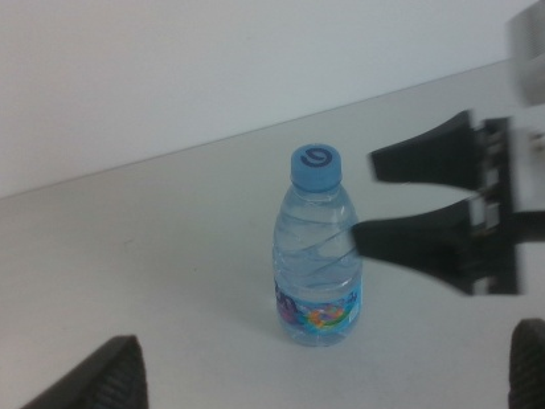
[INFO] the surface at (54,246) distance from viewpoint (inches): 22.9
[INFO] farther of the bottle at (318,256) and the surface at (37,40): surface at (37,40)
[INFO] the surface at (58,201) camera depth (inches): 24.9
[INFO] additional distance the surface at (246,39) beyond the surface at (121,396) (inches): 20.6
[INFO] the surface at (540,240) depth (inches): 11.1
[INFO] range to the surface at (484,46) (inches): 29.9
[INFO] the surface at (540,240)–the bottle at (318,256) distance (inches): 6.2
